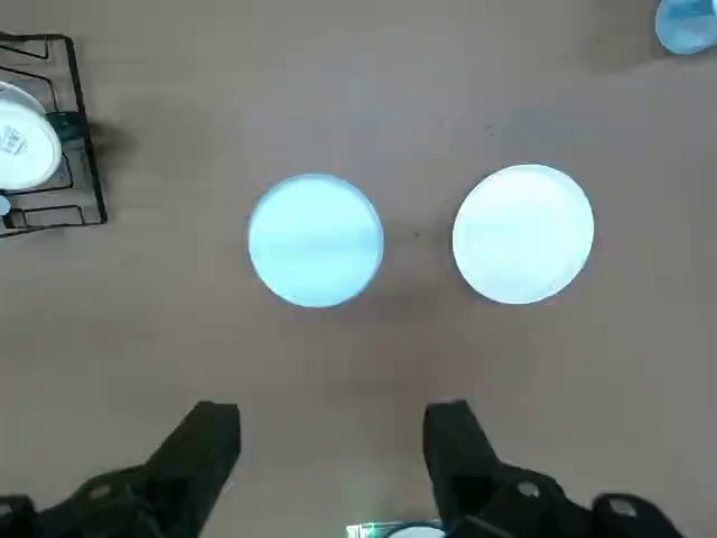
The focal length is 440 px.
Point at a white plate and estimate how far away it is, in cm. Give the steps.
Pixel: (523, 229)
Edges: (453, 234), (593, 234)
Apparent size = 593 - 453 = 140 px
Real size ≈ 18.2 cm
Distance from the camera = focal length × real size / apparent size = 440 × 18.2 / 140 = 57.2 cm
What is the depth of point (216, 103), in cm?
54.3
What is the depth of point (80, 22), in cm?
52.1
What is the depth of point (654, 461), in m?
0.67
